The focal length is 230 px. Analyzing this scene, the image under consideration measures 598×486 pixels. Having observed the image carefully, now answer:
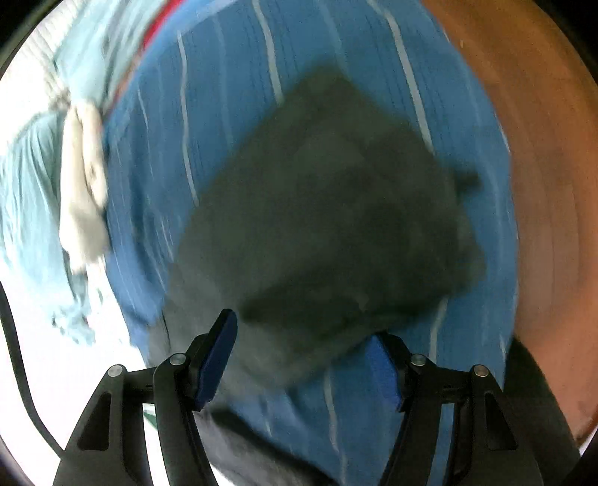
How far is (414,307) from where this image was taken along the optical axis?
89mm

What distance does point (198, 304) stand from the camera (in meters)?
0.16

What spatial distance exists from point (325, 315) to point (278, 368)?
0.170 feet

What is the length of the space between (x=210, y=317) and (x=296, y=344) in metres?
0.07

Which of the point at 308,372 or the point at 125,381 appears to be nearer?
the point at 125,381

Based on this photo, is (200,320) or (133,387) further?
(200,320)

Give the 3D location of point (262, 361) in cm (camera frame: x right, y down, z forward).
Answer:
(-2.2, 6.8, 13.6)

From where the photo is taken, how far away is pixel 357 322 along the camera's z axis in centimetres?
10.2

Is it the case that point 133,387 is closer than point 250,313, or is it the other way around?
point 133,387

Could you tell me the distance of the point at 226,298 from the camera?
0.458 ft

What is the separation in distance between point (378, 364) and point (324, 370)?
4.2 cm

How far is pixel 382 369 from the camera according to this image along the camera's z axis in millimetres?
79

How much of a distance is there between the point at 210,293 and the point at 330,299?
83mm

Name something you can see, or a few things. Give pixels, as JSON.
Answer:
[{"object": "blue striped cloth", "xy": [231, 111]}, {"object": "dark grey garment", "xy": [321, 209]}, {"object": "pale teal cloth", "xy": [34, 186]}]

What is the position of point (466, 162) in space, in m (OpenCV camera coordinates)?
(0.063, -0.034, 0.063)

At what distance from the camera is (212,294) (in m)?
0.14

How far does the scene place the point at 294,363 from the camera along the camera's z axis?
124 mm

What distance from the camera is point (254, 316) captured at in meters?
0.13
